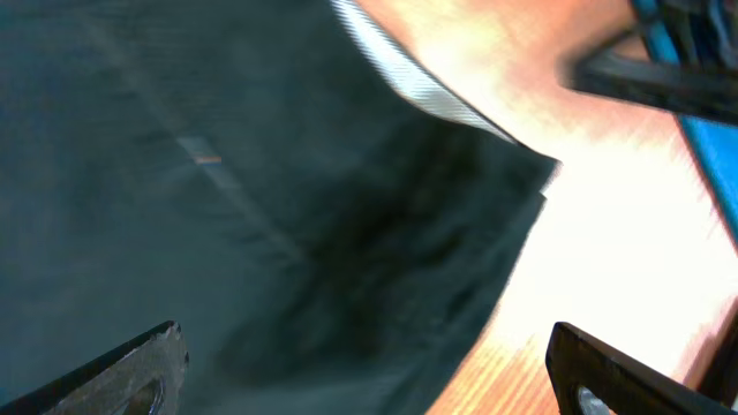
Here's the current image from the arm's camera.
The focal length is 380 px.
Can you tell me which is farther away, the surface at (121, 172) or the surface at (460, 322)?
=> surface at (460, 322)
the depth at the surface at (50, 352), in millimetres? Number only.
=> 157
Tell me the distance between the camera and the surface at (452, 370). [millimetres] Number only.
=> 233
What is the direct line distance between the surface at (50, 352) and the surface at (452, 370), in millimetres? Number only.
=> 206
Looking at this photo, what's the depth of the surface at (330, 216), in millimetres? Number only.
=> 206
